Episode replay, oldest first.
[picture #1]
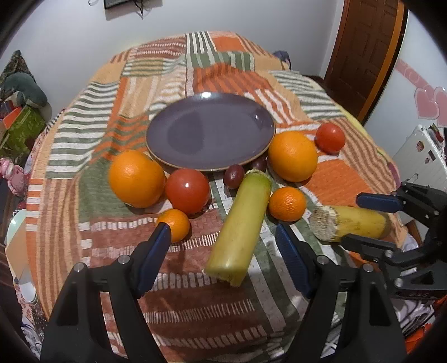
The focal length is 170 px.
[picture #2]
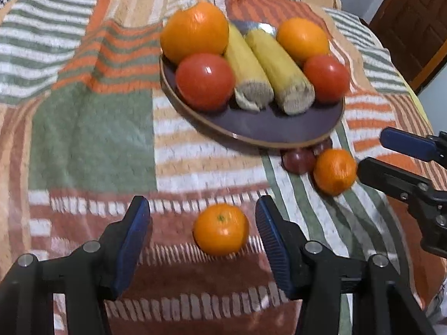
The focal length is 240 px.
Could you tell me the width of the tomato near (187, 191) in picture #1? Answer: My estimate is 0.046 meters.
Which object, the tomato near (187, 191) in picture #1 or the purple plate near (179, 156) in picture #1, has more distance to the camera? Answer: Farther: the purple plate
